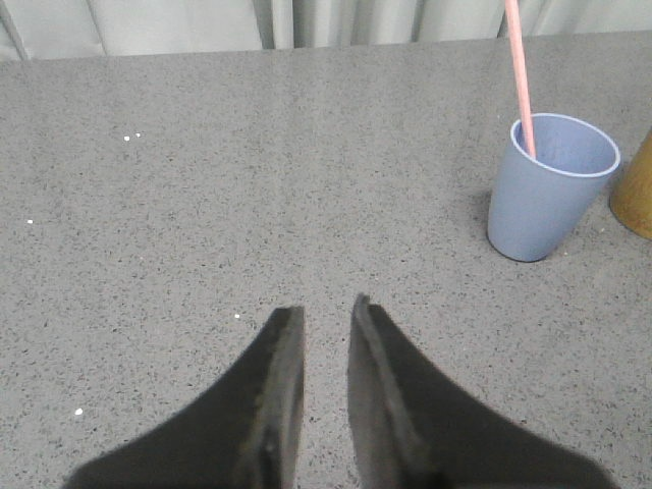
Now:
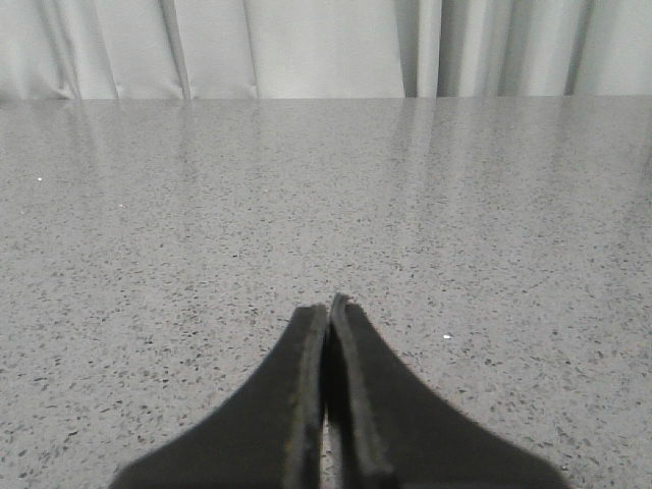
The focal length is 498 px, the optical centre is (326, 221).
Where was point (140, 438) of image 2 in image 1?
out of view
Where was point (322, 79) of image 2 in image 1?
[175, 35]
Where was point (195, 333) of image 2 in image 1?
[93, 429]
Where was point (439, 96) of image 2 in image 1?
[296, 47]
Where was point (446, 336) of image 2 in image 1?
hidden
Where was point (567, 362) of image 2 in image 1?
hidden
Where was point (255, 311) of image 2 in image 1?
[139, 396]
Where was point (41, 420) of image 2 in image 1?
out of view
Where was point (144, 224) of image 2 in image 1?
[20, 294]
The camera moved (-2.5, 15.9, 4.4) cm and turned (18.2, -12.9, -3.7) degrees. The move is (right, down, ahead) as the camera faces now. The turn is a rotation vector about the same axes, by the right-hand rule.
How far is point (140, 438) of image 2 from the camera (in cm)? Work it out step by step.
Same point in image 1: out of view, so can't triangulate
Depth by eye ≈ 18.1 cm
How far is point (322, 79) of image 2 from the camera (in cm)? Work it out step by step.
Same point in image 1: (175, 35)
Lens distortion: small
With the camera's turn undone = (175, 35) rotated by (-18.2, 12.9, 3.7) degrees = (304, 200)
Parallax in y = 200 - 79 = 121 px
Pixels from centre = 200 - 221 = -21 px
Depth = (focal length × move down - pixels from centre × move ahead) / parallax = (498 × 15.9 - (-21) × 4.4) / 121 = (7918.2 - (-92.4)) / 121 = 8010.6 / 121 = 66.2 cm
